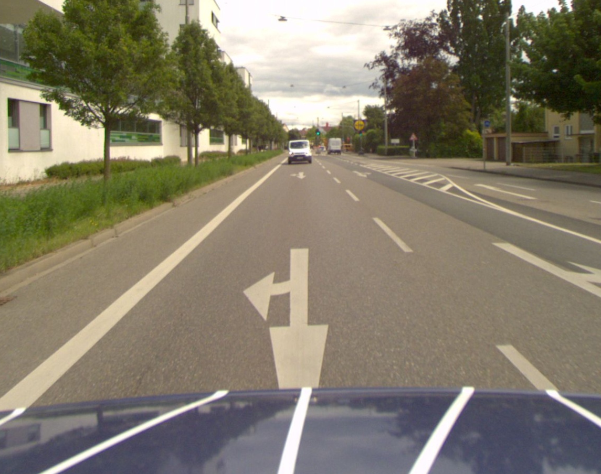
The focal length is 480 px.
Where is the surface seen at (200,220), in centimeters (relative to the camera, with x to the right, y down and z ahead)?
(-228, -41, 1104)

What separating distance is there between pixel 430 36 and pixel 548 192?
54.5m

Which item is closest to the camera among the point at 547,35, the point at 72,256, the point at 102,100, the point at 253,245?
the point at 72,256

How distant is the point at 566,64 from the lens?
879 inches

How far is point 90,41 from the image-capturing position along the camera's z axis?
11.1 m

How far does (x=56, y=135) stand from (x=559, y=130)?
3811cm

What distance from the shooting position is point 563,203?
43.8ft

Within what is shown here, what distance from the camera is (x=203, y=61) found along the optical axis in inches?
881

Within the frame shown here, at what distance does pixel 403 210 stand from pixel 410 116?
152ft

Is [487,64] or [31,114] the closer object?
[31,114]

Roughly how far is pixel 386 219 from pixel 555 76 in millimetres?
18094

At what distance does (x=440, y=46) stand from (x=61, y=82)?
202 ft

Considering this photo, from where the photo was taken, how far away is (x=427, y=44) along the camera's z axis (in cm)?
6541

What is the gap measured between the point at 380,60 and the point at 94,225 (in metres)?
64.7

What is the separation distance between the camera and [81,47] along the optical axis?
35.7 ft

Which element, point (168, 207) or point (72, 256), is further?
point (168, 207)

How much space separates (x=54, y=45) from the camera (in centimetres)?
1103

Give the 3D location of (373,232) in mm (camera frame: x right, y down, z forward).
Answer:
(1372, -126, 8949)

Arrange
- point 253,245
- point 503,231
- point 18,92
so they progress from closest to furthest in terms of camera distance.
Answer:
point 253,245, point 503,231, point 18,92

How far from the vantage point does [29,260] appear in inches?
269

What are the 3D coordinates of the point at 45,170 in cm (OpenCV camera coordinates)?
(-1221, -324, 2289)

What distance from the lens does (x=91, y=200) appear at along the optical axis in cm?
997
